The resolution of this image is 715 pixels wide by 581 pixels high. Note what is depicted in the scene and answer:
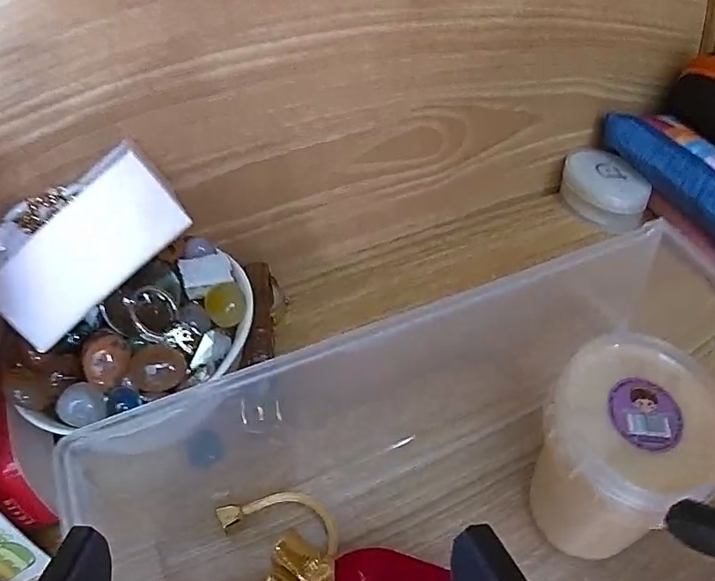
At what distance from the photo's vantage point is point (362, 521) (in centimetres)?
19.3

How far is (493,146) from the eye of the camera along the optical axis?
1.069 ft

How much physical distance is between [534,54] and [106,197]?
0.26 m

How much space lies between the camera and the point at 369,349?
0.17m

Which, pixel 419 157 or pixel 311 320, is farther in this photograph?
pixel 419 157

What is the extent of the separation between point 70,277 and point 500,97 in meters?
0.26

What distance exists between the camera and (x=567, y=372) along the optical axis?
16.4 centimetres

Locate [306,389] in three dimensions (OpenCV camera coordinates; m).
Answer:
(-0.016, 0.031, 0.170)

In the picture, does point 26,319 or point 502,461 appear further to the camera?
point 502,461

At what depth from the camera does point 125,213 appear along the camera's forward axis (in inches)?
6.41

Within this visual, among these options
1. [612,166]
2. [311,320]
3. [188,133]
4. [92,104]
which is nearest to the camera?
[92,104]

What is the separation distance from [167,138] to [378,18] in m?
0.12

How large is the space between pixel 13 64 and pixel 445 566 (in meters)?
0.26

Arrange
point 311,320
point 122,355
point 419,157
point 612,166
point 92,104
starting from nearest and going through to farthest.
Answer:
point 122,355 < point 92,104 < point 311,320 < point 419,157 < point 612,166

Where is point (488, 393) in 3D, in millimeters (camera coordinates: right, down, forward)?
(56, 42, 223)

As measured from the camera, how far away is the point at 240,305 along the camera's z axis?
20.8 centimetres

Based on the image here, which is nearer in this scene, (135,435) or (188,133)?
(135,435)

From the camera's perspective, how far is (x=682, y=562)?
0.18m

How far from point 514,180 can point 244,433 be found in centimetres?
26.0

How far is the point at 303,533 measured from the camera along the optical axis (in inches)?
7.45

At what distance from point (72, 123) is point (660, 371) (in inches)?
9.63

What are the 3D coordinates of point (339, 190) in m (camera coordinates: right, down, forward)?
(-0.009, -0.054, 0.288)

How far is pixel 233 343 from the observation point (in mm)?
197
